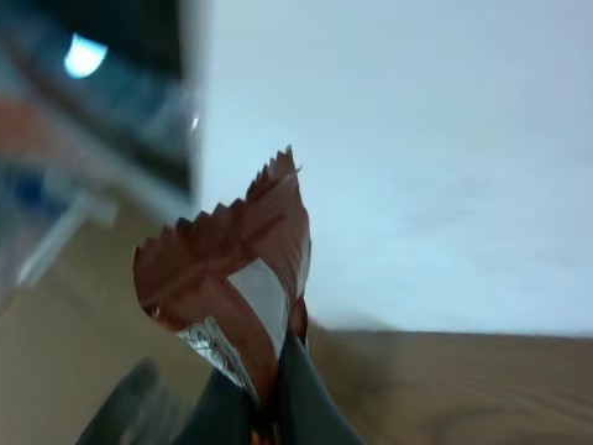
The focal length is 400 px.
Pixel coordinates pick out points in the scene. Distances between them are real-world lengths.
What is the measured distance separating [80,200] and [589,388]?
889mm

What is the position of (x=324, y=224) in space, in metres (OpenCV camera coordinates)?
(0.027, 0.002, 0.410)

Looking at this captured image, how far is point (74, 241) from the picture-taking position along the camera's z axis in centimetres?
82.0

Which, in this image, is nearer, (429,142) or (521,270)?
(429,142)

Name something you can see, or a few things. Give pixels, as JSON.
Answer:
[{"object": "packet", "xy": [235, 265]}]

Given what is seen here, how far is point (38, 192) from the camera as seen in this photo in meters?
0.831

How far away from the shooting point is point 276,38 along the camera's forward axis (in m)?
0.220

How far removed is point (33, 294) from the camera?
77.4cm

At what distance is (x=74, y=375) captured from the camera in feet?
2.479

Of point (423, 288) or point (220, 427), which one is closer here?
point (220, 427)

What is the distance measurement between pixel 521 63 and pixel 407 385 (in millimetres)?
401

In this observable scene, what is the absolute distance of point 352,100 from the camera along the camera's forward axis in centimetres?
22.9

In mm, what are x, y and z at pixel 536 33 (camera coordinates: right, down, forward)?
(84, -66, 148)

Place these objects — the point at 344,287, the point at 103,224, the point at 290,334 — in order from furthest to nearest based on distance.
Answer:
the point at 103,224 > the point at 344,287 > the point at 290,334

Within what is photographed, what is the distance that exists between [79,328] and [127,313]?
0.326ft

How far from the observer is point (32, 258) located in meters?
0.792

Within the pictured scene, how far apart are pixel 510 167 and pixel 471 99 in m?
0.045

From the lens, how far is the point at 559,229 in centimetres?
22.6
